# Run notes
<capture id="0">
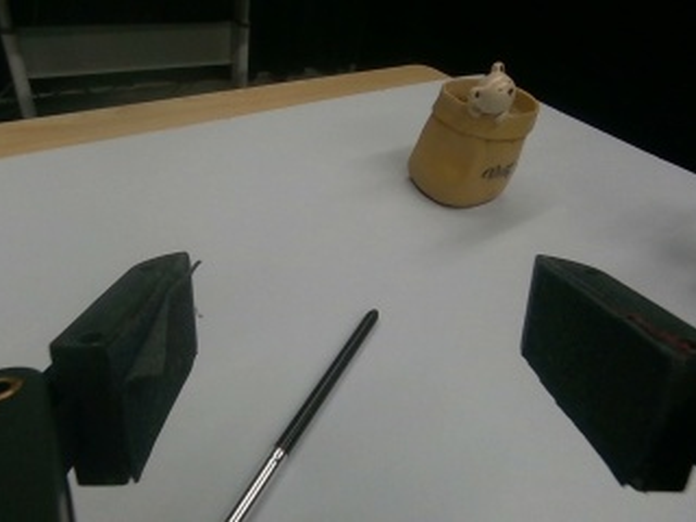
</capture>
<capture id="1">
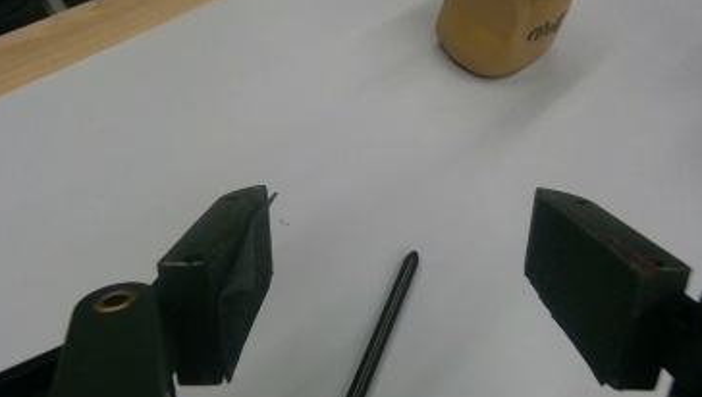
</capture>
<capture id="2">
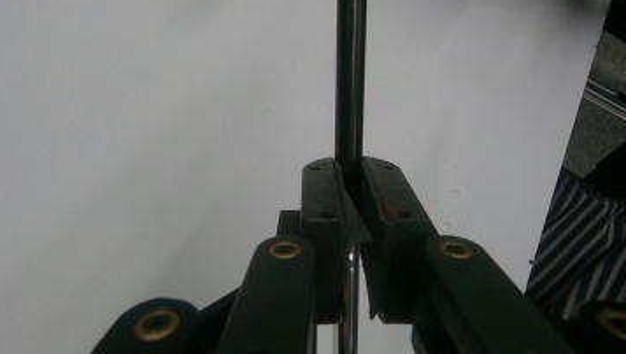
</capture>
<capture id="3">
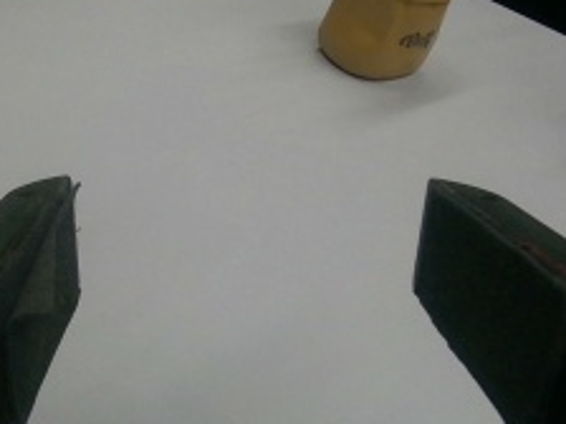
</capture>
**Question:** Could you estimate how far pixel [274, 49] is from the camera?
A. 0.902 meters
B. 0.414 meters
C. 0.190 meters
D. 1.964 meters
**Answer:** B.

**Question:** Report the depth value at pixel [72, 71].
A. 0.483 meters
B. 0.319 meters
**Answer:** B.

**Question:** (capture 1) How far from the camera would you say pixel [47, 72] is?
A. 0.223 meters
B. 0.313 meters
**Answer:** B.

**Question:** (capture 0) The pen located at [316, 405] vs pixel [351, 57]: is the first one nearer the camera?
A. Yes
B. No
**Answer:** A.

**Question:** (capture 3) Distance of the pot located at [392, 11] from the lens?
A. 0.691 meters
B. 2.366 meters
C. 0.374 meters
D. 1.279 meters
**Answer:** C.

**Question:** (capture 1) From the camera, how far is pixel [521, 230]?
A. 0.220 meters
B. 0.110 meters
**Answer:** A.

